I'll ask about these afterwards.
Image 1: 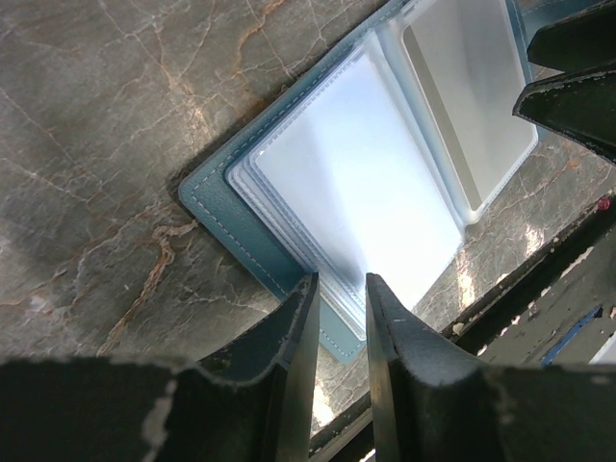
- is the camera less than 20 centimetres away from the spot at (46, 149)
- Yes.
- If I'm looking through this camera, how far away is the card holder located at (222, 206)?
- About 12.7 centimetres.
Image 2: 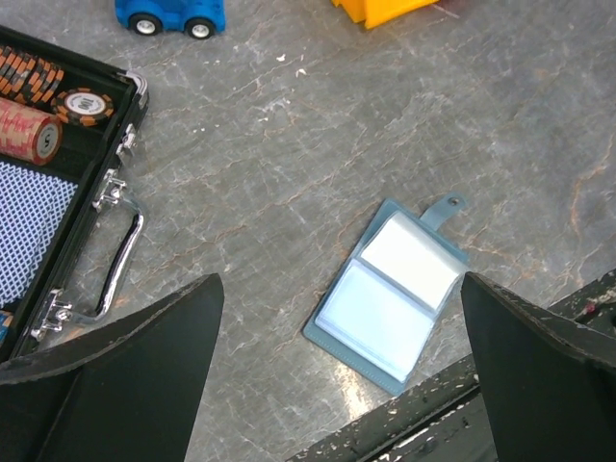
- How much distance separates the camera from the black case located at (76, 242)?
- About 31.1 centimetres.
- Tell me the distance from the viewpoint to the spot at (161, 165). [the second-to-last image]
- About 11.9 centimetres.
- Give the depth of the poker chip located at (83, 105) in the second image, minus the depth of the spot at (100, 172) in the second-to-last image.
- 23.4 centimetres.
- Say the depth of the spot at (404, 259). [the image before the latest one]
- About 16.6 centimetres.
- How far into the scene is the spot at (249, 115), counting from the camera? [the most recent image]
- About 40.7 centimetres.
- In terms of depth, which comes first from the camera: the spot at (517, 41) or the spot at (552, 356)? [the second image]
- The spot at (552, 356).
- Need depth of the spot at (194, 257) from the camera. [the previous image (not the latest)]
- About 13.1 centimetres.
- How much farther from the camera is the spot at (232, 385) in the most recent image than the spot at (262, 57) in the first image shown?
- 20.9 centimetres.
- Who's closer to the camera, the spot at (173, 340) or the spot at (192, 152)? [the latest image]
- The spot at (173, 340).
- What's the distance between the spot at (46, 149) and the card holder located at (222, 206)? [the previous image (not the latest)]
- About 4.5 centimetres.
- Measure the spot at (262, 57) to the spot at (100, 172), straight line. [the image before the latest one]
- About 5.6 centimetres.
